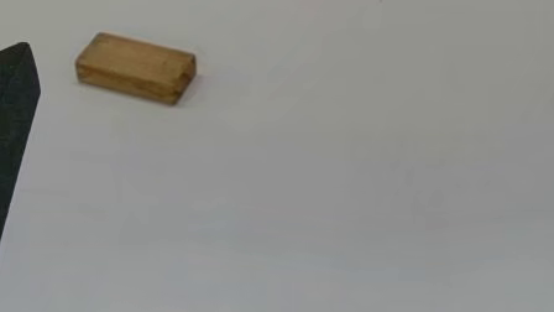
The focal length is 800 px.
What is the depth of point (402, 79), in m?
0.419
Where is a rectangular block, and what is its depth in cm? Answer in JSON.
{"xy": [121, 65], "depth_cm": 40.1}
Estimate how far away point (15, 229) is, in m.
0.339
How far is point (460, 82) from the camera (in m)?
0.417
